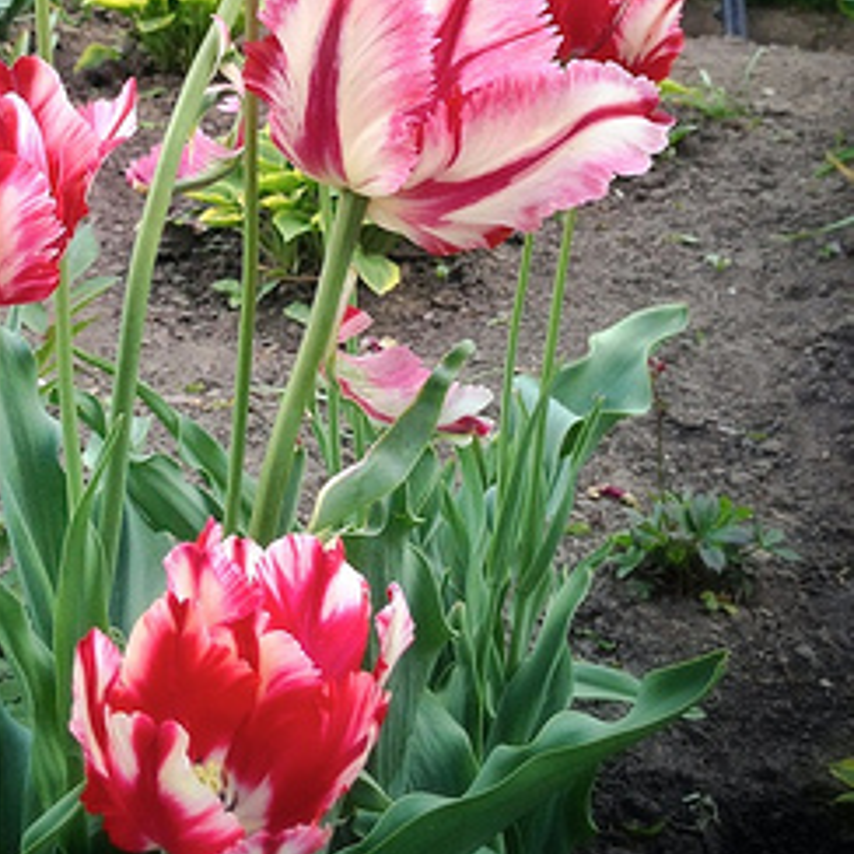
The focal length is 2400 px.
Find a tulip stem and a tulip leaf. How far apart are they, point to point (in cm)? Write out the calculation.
Tulip stem: pixel (50, 50), depth ≈ 92.2 cm
Tulip leaf: pixel (390, 456), depth ≈ 85.6 cm
Offset across the image ≈ 19.4 cm
Depth offset = 92.2 - 85.6 = 6.6 cm
Straight-line distance = √(offset across the image² + depth offset²) = √(19.4² + 6.6²) = 20.5 cm
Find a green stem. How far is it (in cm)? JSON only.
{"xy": [152, 246], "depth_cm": 91.3}
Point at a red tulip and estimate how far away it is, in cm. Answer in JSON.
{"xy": [442, 89], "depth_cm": 75.2}
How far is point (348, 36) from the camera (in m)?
0.742
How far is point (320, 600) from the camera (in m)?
0.715
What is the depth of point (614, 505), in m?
1.649
